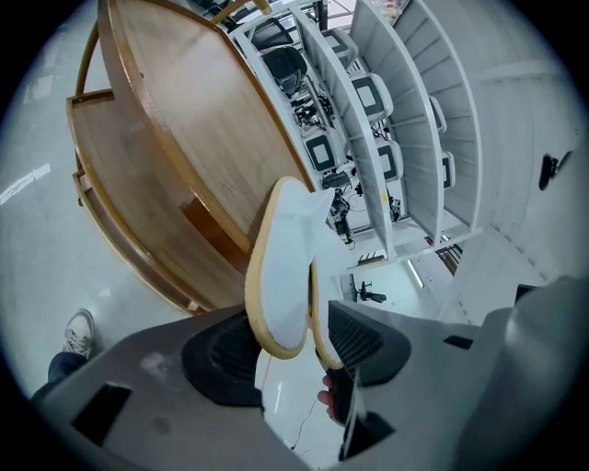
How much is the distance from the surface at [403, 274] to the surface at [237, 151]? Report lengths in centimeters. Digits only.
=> 583.7
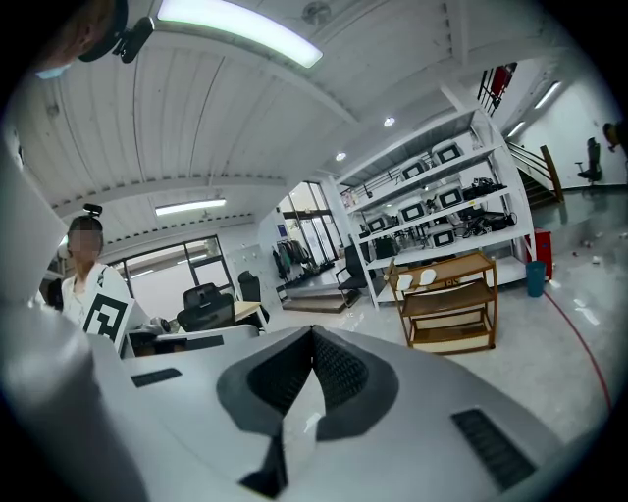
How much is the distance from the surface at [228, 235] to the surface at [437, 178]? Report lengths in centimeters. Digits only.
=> 464.0
